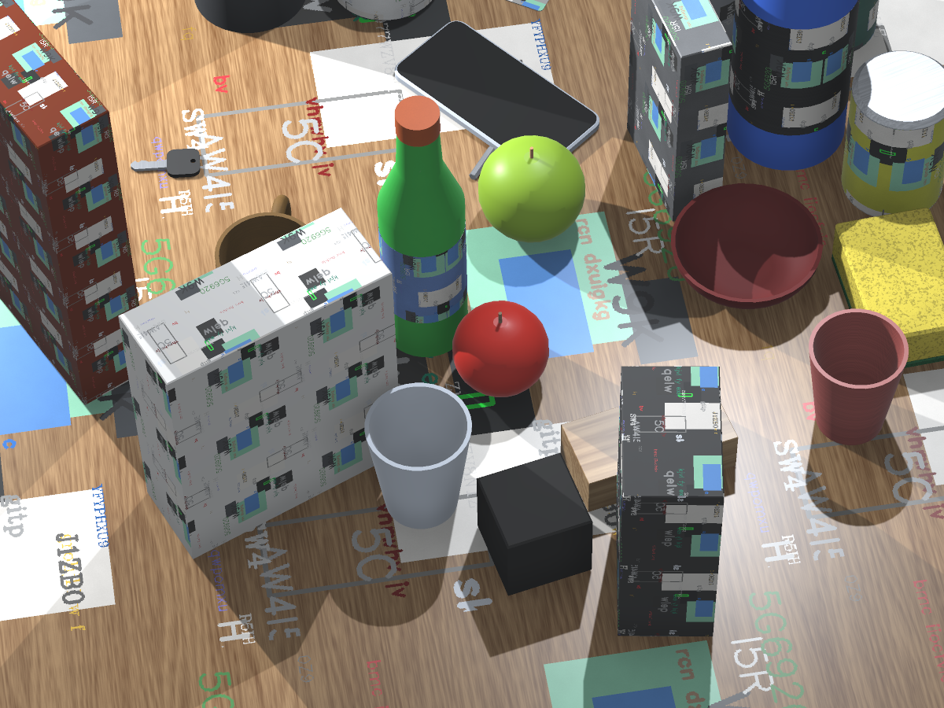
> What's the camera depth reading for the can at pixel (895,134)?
2.36 m.
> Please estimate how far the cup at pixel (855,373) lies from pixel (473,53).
0.41 m.
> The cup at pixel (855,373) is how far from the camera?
2.34 m.
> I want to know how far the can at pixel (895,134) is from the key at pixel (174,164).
0.53 m.
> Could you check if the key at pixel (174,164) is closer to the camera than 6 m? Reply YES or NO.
YES.
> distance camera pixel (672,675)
2.22 m.
